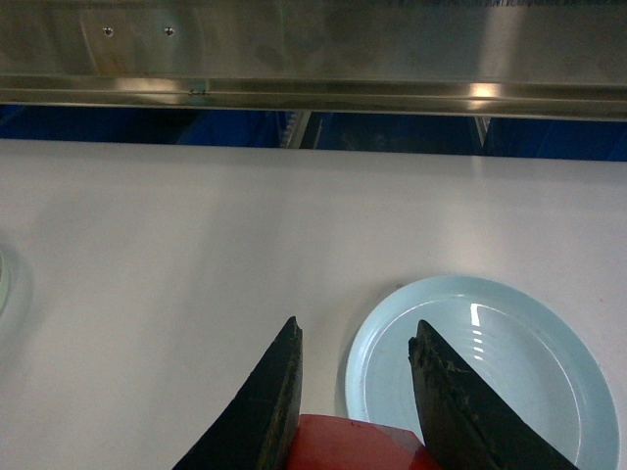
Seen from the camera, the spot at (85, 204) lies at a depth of 43 cm.
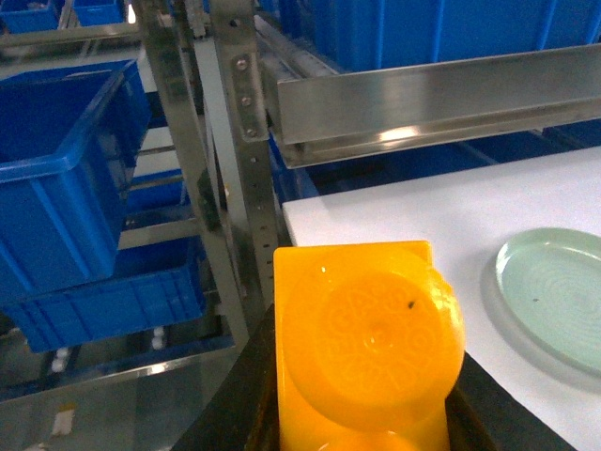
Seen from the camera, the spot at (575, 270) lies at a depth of 42 cm.
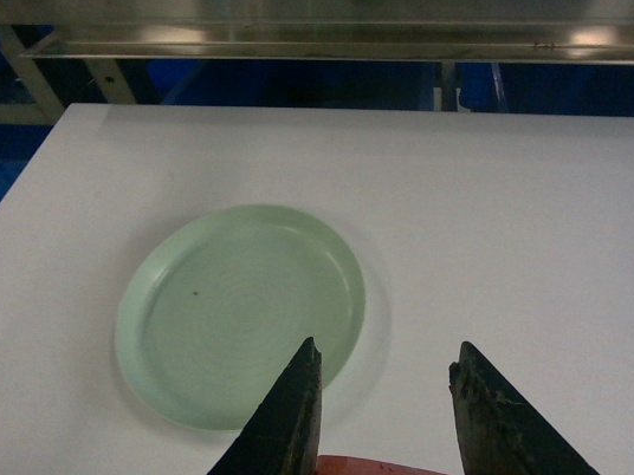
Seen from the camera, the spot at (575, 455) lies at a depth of 7 cm.
